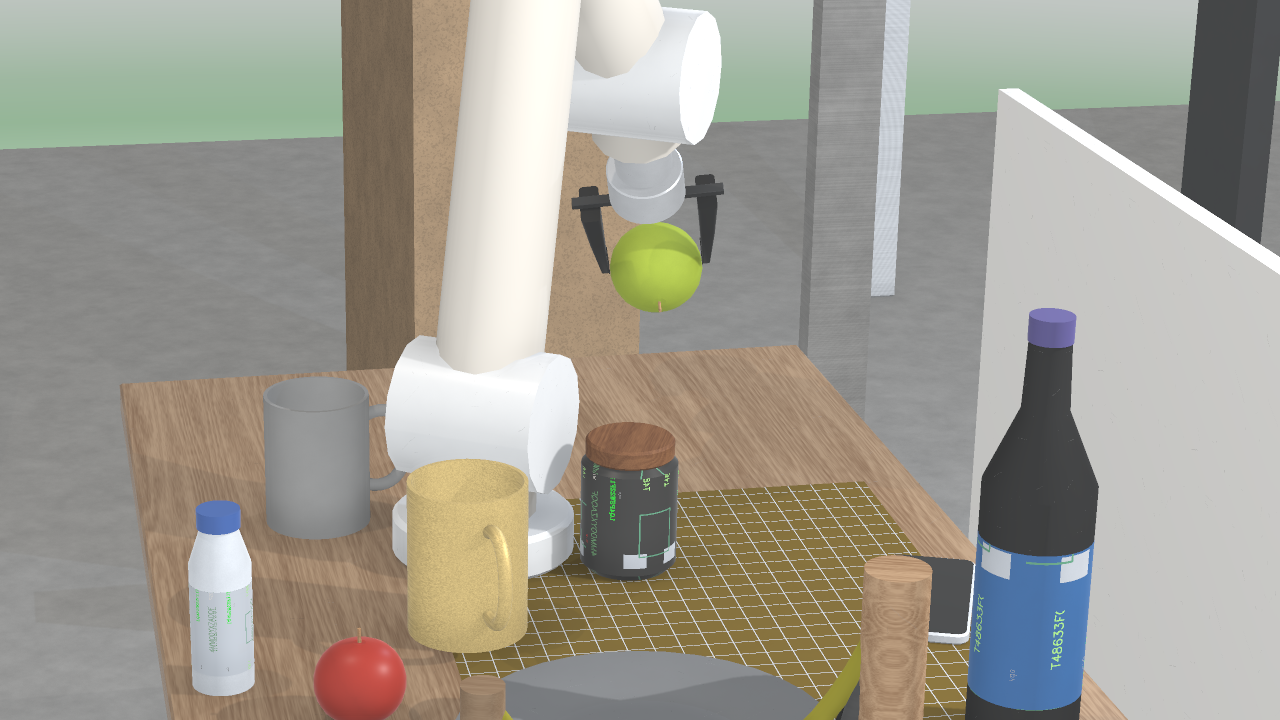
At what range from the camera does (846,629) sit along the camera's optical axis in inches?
77.13

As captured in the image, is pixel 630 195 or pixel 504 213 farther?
pixel 630 195

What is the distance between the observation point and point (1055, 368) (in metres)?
1.699

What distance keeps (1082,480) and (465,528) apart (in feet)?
1.443

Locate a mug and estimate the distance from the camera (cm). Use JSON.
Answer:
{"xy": [467, 555], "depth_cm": 188.3}

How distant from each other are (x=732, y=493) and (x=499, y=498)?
30.9 cm

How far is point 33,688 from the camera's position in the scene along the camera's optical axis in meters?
3.578

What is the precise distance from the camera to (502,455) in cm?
199.2

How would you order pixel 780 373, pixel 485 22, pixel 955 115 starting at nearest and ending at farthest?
pixel 485 22
pixel 780 373
pixel 955 115

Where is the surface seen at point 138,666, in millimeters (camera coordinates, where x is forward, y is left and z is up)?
(3648, 686, -419)

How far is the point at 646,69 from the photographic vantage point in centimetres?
211.0

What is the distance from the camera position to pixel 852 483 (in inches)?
87.84

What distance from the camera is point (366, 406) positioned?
6.871ft

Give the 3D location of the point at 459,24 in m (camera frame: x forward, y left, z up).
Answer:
(3.588, 0.243, 0.451)

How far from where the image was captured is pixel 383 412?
2.117 meters

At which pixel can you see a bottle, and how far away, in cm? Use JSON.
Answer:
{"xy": [1034, 546], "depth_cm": 171.5}

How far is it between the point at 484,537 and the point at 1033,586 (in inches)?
15.63

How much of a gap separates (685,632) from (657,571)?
0.095 m

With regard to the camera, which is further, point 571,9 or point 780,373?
point 780,373
